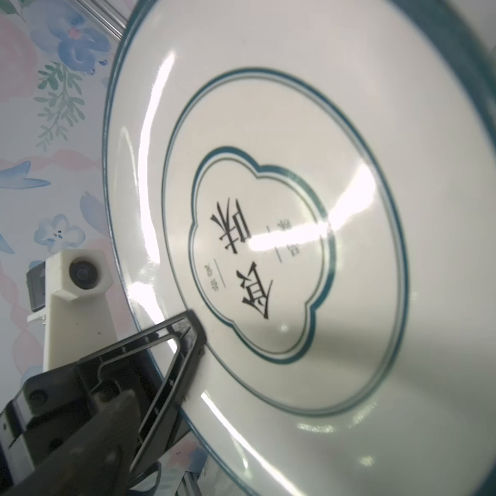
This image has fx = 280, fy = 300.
How far does the hand have to reach forward to get level with the black emblem near (x=320, y=257)? Tell me briefly. -> Approx. 1.8 centimeters.
what's the side-to-side gap from the fingers to the black emblem near (x=320, y=257)
Tell me briefly. -> 1.9 centimeters right, roughly.
